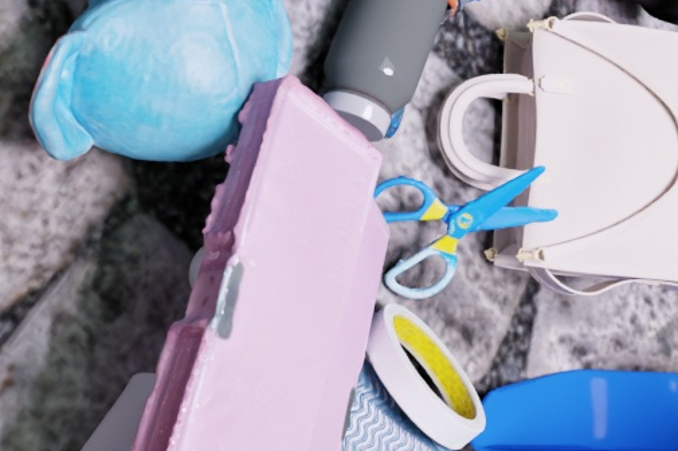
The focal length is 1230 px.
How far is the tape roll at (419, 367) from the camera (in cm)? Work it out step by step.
Edges: (375, 313), (470, 442)
Physical size across the view ≈ 9.7 cm
Apparent size = √((470 − 375)² + (442 − 313)²) = 160 px
Distance = focal length × physical size / apparent size = 1230 × 9.7 / 160 = 74.6 cm
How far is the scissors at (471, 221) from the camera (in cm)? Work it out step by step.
Edges: (383, 214), (558, 214)
Physical size across the view ≈ 11.1 cm
Apparent size = 558 − 383 = 175 px
Distance = focal length × physical size / apparent size = 1230 × 11.1 / 175 = 78.0 cm
